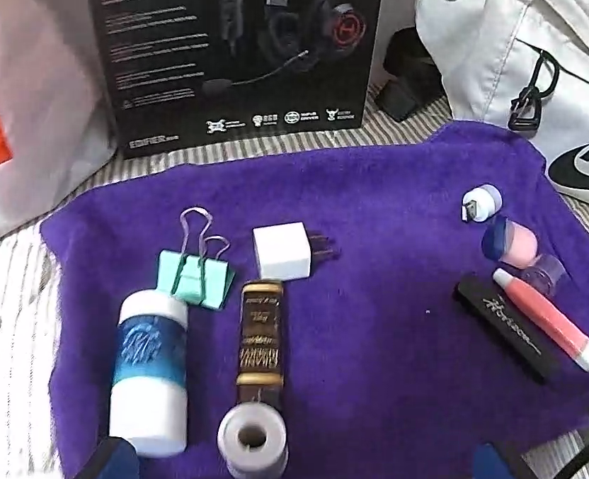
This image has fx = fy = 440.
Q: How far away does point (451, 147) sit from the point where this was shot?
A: 30.9 cm
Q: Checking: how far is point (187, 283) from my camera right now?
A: 24.4 cm
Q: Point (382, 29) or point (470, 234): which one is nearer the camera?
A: Point (470, 234)
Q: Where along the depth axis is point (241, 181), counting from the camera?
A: 28.3 cm
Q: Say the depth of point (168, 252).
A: 26.8 cm
